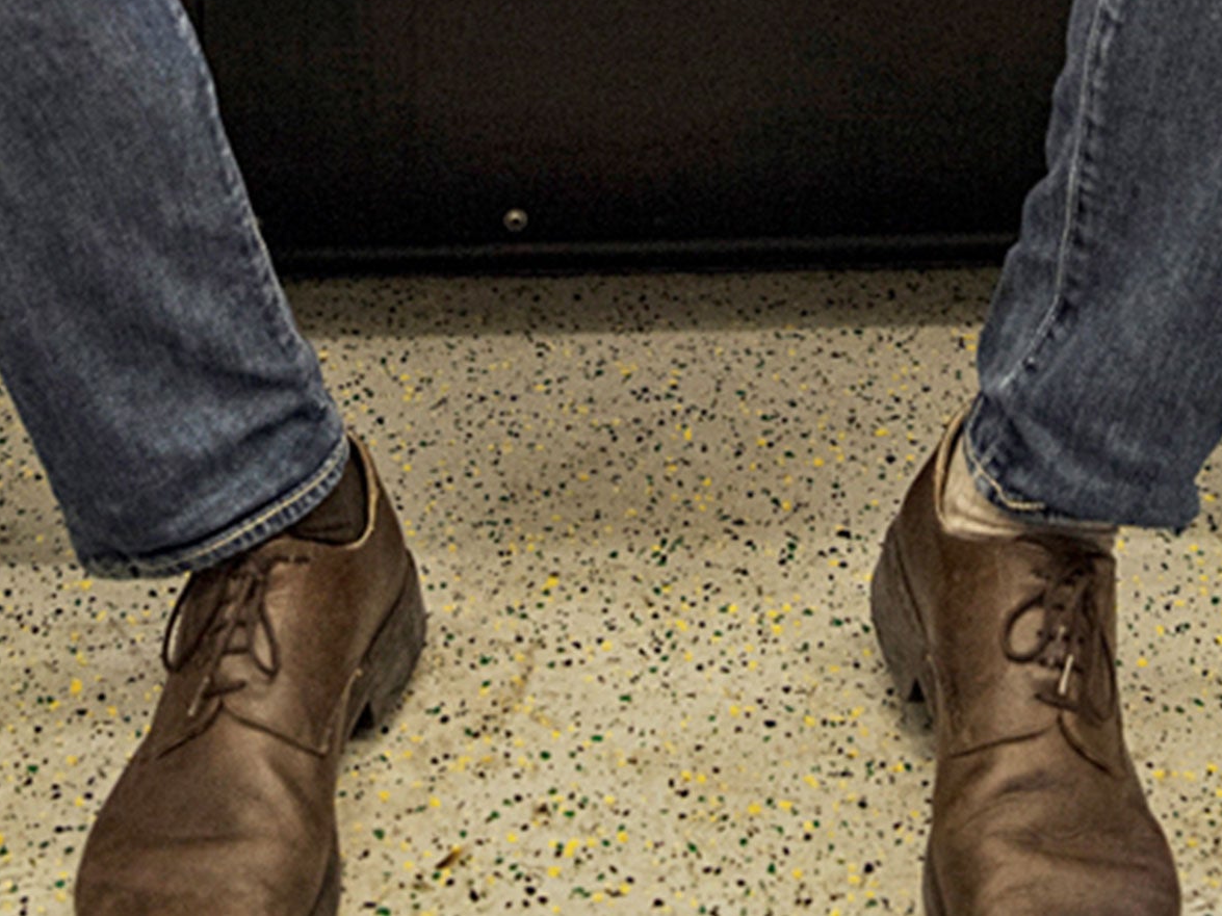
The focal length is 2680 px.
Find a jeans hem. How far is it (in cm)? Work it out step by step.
Position in the image: (233, 533)
Edges: (87, 574), (343, 476)
Size in pixels = √((343 − 87)² + (574 − 476)²) = 274 px
Actual size ≈ 13.0 cm
Depth = focal length × actual size / size in pixels = 2680 × 13.0 / 274 = 127.2 cm
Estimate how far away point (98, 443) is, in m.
1.238
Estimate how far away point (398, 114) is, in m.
1.715
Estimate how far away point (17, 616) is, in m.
1.450
